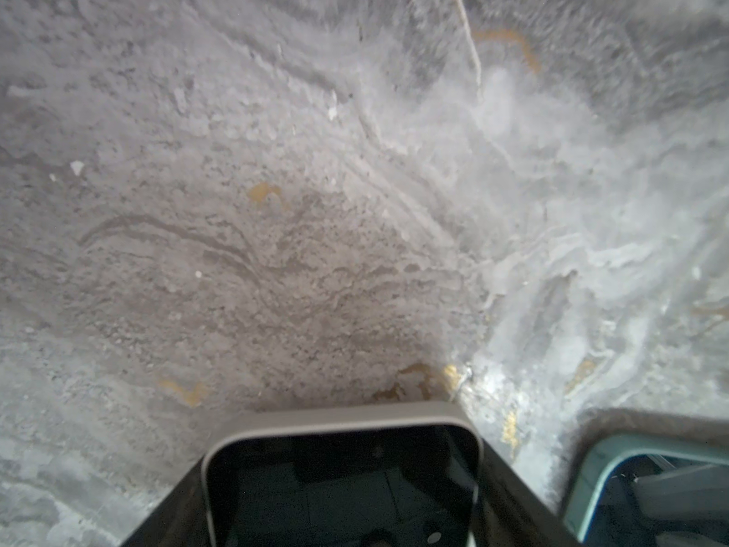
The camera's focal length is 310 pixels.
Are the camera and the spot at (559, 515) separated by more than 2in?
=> yes
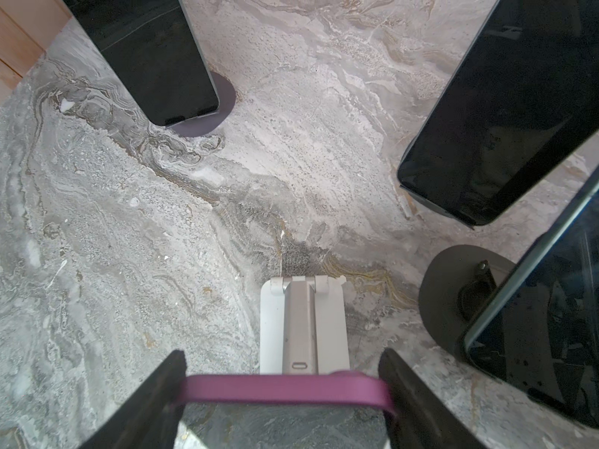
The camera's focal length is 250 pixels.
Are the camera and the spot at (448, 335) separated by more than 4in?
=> yes
